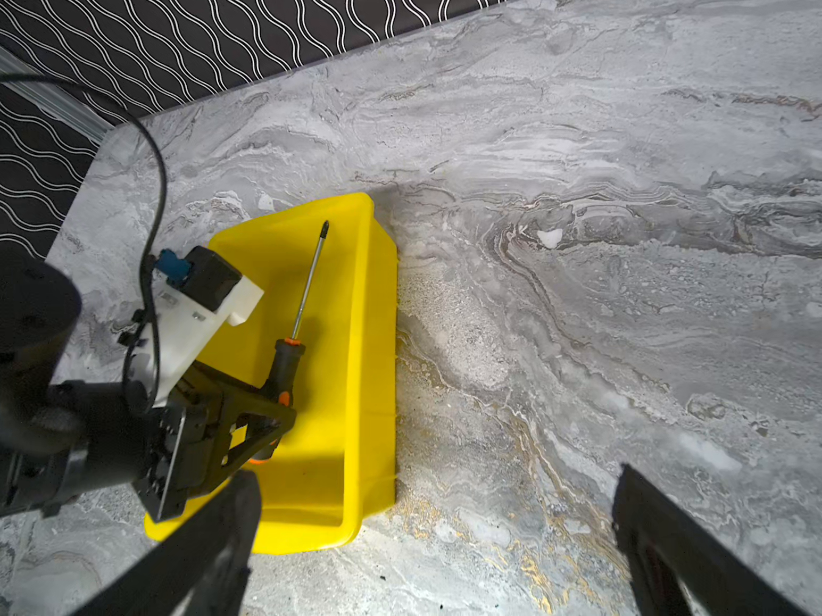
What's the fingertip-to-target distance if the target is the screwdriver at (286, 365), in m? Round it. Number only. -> 0.25
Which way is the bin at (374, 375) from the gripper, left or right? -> left
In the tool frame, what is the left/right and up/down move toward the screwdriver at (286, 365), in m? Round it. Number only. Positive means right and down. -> (-0.13, 0.10)
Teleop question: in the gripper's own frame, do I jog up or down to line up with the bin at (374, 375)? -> down
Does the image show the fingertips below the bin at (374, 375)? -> yes
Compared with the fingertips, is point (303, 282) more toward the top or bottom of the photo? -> top
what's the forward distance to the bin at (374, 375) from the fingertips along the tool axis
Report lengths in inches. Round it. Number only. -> 6
